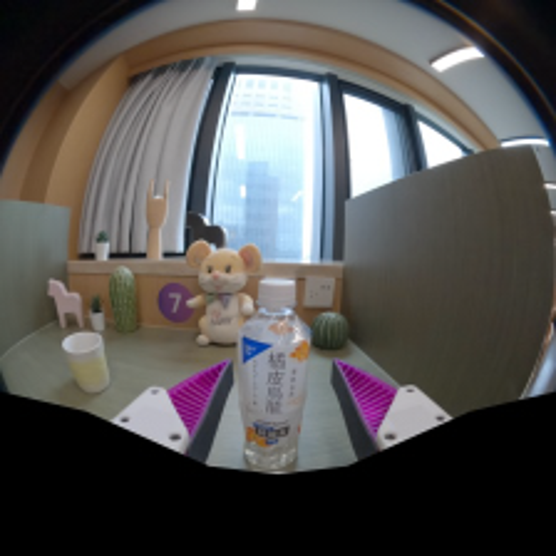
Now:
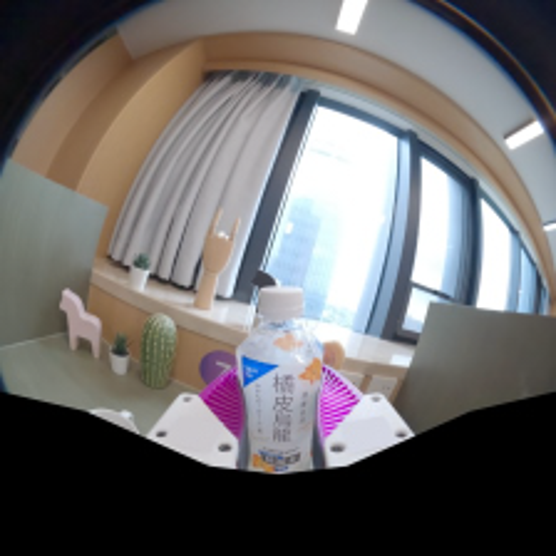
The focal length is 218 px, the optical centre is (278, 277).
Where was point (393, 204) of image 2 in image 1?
[321, 140]
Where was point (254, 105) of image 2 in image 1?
[174, 90]
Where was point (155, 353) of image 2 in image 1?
[120, 298]
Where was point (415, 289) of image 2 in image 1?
hidden
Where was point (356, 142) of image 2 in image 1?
[276, 95]
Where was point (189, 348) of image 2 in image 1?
[147, 290]
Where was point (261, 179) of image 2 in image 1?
[188, 148]
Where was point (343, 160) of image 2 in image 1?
[265, 113]
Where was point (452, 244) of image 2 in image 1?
[393, 166]
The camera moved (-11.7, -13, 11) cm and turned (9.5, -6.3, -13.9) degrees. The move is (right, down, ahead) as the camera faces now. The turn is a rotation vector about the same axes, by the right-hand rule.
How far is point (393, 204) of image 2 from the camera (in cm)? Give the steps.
In image 1: (321, 140)
Lens distortion: too large to triangulate
Estimated depth: about 118.9 cm
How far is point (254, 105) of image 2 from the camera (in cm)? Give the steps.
In image 1: (174, 90)
Lens distortion: too large to triangulate
Estimated depth: about 84.3 cm
